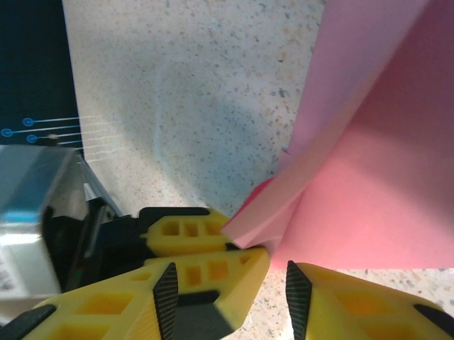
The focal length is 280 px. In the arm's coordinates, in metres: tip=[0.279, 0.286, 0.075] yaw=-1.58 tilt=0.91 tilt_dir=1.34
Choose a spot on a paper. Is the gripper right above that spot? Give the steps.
Paper: pixel (369, 177)
Going straight down, the gripper lands at: (342, 218)
Gap right in the image ≈ 0.010 m
Gap up in the image ≈ 0.023 m
Image right, in the arm's axes = (cos(yaw), sin(yaw)) = (cos(-1.58), sin(-1.58)) = (-0.009, -1.000)
Image up, in the arm's axes = (-sin(yaw), cos(yaw)) = (1.000, -0.009)
Move = gap right * image right + gap up * image up = 0.010 * (-0.009, -1.000) + 0.023 * (1.000, -0.009) = (0.023, -0.010) m
Target = tip + move = (0.279, 0.286) + (0.023, -0.010) = (0.302, 0.276) m
Distance to move = sqrt(0.023^2 + (-0.010)^2) = 0.025 m
Lined up (within 0.02 m)? 0.025 >= 0.02, so no
